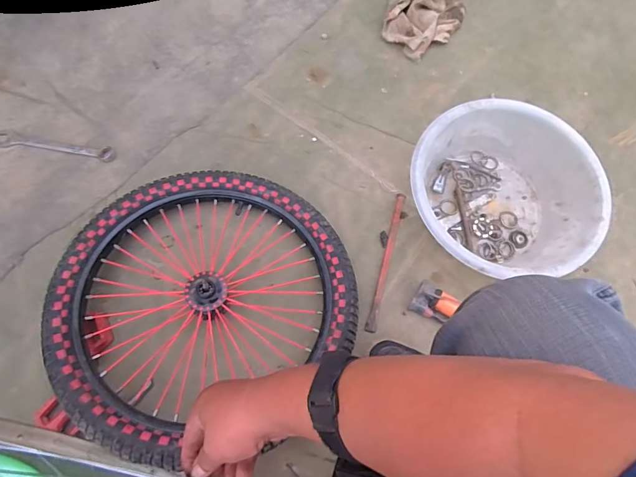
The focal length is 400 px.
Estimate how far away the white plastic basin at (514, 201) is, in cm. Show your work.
Edges: (410, 187), (610, 187)
Actual size ≈ 37.8 cm
Apparent size = 610 − 410 = 200 px
Distance from the camera = focal length × actual size / apparent size = 400 × 37.8 / 200 = 75.6 cm
